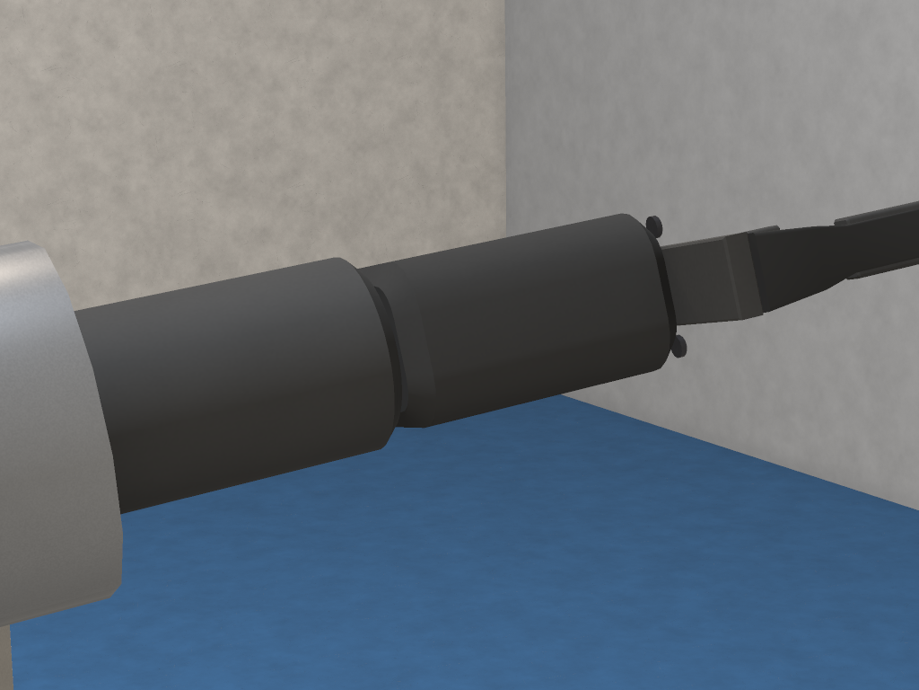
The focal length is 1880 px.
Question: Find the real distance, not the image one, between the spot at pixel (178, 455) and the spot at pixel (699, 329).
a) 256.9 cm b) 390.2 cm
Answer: b

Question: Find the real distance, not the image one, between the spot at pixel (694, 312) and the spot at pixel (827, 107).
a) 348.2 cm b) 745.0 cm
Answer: a

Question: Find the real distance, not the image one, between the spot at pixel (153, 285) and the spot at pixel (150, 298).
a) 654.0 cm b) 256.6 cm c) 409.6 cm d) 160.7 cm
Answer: c

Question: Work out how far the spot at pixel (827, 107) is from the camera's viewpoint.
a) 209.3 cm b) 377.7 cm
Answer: b

